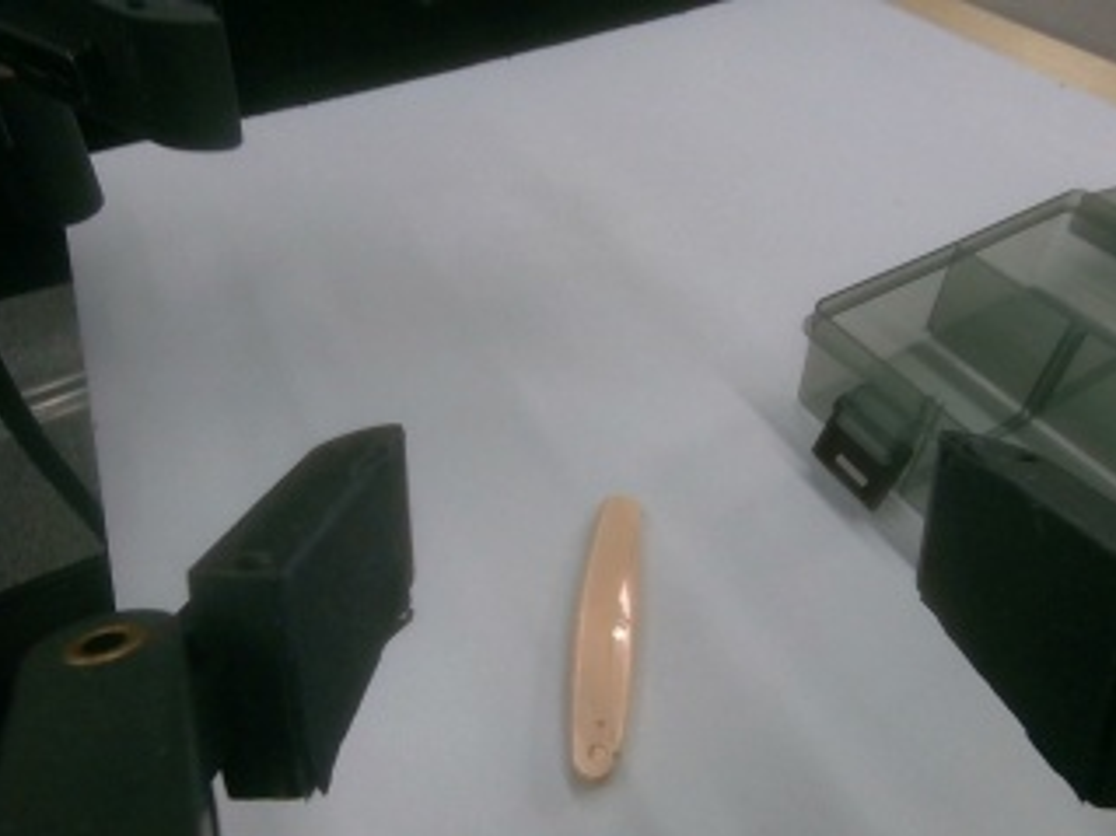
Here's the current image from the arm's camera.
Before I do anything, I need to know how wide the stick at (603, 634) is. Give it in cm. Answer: Around 1.7 cm, I'd say.
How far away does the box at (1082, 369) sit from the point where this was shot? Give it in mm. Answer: It's about 251 mm away.
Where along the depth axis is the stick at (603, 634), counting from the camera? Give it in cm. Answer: Maybe 20.3 cm.
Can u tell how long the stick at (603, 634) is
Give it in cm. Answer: 8.0 cm.
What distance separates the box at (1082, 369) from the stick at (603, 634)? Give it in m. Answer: 0.182 m or so.
